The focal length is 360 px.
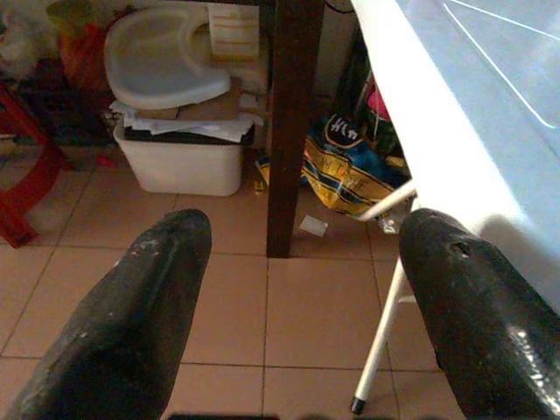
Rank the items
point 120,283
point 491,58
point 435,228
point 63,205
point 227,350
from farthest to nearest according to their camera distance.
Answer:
point 63,205, point 227,350, point 491,58, point 435,228, point 120,283

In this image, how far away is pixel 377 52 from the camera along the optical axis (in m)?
0.247

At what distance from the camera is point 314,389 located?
2.409 feet

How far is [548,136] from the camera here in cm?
13.1

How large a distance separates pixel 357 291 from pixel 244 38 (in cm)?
69.2

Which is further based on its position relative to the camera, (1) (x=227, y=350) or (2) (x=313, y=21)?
(1) (x=227, y=350)

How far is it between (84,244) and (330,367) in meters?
0.653

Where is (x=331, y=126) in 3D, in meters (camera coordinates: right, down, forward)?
(0.127, -0.223, 0.946)

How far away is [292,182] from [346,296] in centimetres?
32.4

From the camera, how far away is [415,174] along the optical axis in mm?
178

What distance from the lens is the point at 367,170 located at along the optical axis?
90.7cm

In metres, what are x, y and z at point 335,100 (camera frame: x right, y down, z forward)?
(0.160, -0.339, 1.094)

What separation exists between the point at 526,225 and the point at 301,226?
86.7 centimetres

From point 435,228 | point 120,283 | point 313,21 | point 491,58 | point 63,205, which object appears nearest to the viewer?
point 120,283

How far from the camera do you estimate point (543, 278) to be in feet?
0.313

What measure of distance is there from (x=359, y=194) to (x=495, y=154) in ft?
2.620

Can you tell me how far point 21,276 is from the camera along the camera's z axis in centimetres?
83.2

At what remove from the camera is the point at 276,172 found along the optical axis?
2.337 feet

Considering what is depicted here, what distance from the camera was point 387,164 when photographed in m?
0.927

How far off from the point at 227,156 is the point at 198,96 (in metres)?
0.157

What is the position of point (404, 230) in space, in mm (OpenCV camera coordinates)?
(35, 6, 103)

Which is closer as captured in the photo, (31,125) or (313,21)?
(313,21)

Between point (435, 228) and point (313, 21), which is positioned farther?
point (313, 21)
